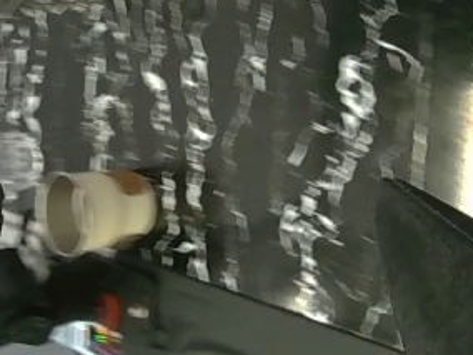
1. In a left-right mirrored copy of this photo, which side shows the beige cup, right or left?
right
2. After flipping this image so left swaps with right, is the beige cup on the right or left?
right
